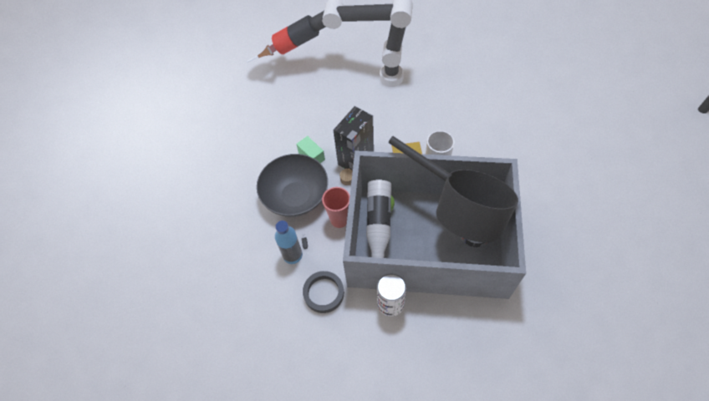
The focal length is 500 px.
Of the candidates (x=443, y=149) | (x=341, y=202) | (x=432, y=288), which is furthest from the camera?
(x=443, y=149)

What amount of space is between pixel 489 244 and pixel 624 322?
1.176ft

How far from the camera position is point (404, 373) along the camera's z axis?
1.162 meters

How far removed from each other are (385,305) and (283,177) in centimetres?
48.9

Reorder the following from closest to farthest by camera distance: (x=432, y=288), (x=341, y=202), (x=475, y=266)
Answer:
(x=475, y=266) → (x=432, y=288) → (x=341, y=202)

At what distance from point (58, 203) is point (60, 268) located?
0.210m

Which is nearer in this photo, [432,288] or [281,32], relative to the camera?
[432,288]

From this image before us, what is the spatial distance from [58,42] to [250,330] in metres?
1.289

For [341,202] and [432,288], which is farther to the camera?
[341,202]

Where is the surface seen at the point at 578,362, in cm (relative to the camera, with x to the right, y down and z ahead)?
(51.3, 37.1, 115.7)

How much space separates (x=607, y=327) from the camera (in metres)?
1.192

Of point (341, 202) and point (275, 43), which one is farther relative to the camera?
point (275, 43)

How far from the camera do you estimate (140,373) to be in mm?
1190

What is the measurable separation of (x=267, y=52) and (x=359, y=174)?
0.524m

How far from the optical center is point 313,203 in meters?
1.381

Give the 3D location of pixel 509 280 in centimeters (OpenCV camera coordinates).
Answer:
(34.8, 17.9, 113.2)

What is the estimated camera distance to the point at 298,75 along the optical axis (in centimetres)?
163.7

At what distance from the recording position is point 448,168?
1277mm

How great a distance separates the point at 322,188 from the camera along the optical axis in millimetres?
1391

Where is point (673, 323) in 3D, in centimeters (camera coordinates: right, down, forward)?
(75.2, 29.1, 119.0)

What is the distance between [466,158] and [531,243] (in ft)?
0.947

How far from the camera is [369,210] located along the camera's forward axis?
1263 millimetres

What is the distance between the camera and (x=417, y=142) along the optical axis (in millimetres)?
1476
